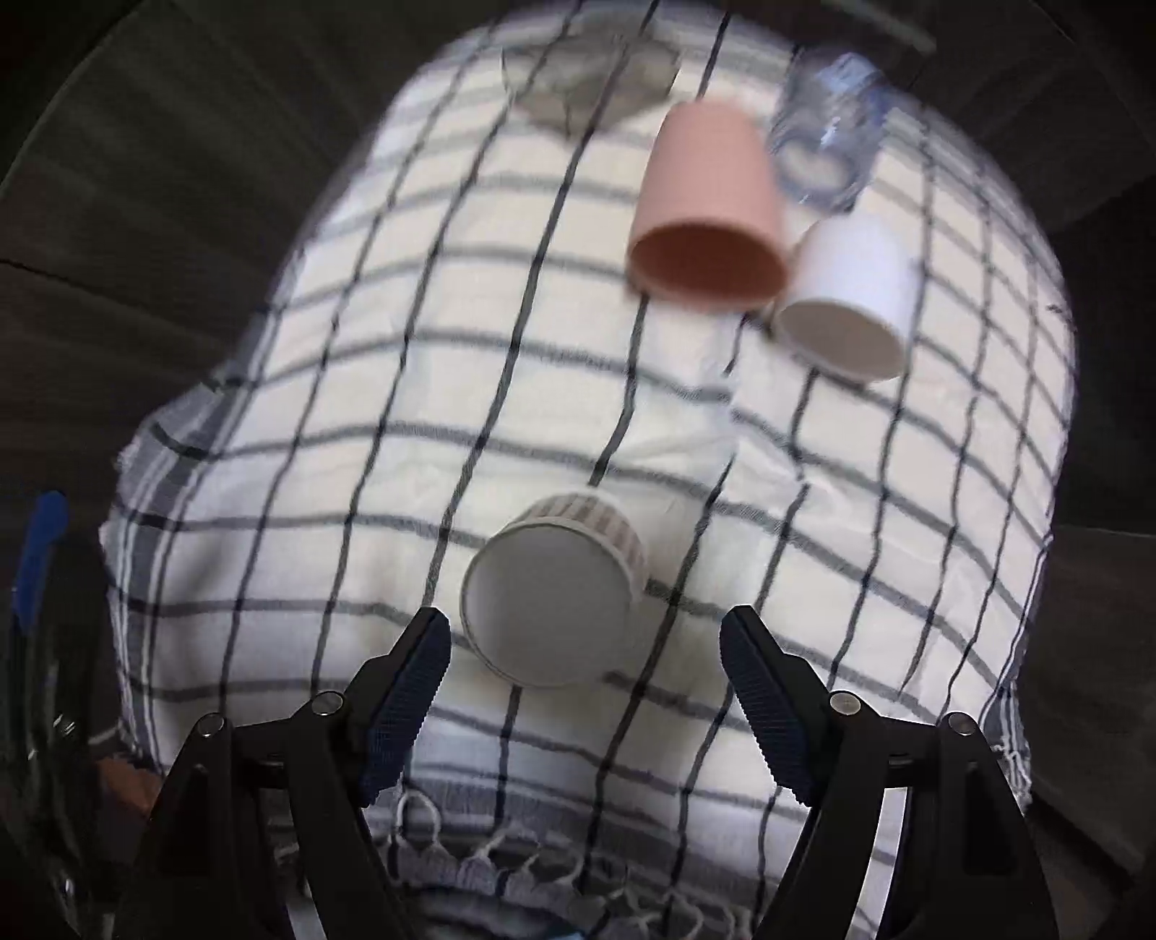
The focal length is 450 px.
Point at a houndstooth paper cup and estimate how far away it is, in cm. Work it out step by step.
Location: (551, 588)
Endpoints: (472, 561), (630, 611)
Size in pixels = √((630 − 472)² + (611 − 561)²) = 166 px
True size ≈ 5.0 cm
Distance = focal length × true size ÷ size in pixels = 450 × 5.0 ÷ 166 = 13.6 cm
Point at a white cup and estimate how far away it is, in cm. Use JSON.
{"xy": [844, 312], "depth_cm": 15.7}
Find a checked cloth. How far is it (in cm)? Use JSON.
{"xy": [451, 357], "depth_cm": 22.6}
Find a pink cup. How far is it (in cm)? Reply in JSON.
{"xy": [704, 246], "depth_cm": 19.2}
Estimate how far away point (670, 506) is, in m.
0.220
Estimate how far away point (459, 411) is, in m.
0.226
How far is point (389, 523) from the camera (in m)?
0.229
